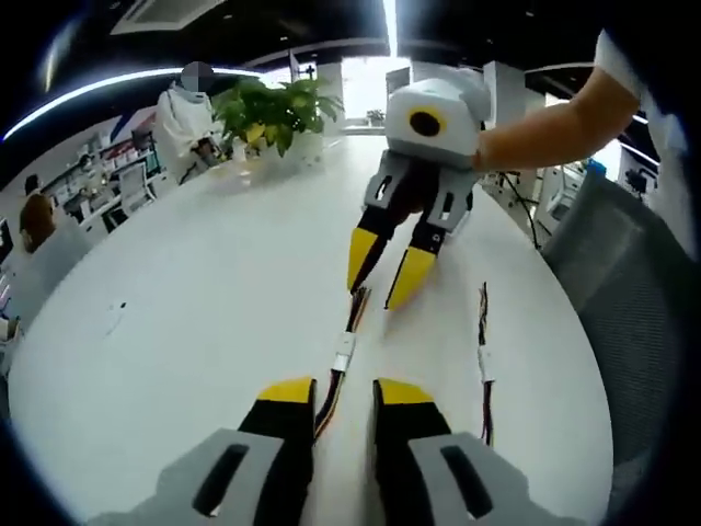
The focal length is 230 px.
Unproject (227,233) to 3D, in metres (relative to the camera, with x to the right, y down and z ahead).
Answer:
(-0.202, -0.064, 0.345)

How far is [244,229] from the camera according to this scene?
351mm

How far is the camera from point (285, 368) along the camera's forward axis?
0.527 ft

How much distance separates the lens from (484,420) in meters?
0.114

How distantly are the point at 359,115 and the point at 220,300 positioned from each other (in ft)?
16.254

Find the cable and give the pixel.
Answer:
[329, 403]

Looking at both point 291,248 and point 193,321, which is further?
point 291,248

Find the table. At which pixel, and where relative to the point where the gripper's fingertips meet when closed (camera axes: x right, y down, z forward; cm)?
(197, 318), offset (-15.4, -0.2, 7.6)

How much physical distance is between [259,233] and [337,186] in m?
0.230

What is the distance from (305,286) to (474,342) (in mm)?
171

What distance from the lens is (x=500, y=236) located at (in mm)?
304

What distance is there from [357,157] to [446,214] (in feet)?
2.344

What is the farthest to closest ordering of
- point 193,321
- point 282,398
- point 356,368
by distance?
point 193,321, point 356,368, point 282,398

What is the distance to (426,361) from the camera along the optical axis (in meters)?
0.160

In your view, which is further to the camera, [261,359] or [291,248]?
[291,248]

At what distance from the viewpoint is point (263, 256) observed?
0.282m

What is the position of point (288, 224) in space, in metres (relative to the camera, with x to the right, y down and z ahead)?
(-0.095, -0.076, 0.351)

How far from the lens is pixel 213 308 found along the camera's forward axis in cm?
21.2

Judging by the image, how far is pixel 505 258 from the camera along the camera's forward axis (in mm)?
259

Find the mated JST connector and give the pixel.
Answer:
[344, 353]
